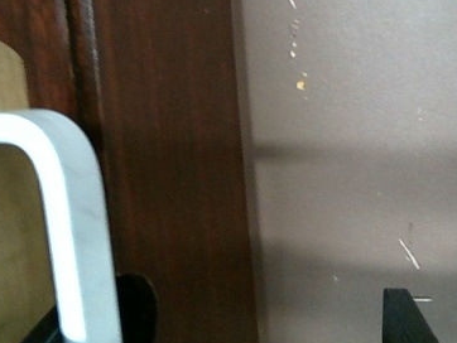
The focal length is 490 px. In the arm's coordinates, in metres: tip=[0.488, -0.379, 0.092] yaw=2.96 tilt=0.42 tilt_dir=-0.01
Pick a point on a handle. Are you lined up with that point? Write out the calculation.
Handle: pixel (57, 146)
Where the gripper would land: (329, 203)
Gap right in the picture ≈ -0.021 m
Gap up in the picture ≈ 0.062 m
Picture right, in the arm's axes = (cos(yaw), sin(yaw)) = (cos(2.96), sin(2.96)) = (-0.984, 0.181)
Picture up, in the arm's axes = (-sin(yaw), cos(yaw)) = (-0.181, -0.984)
Move = gap right × picture right + gap up × picture up = -0.021 × (-0.984, 0.181) + 0.062 × (-0.181, -0.984) = (0.009, -0.065) m
Target = tip + move = (0.488, -0.379) + (0.009, -0.065) = (0.497, -0.444) m
Length of the move = √(0.009² + (-0.065)²) = 0.066 m
Lined up (within 0.02 m)? 0.066 ≥ 0.02, so no
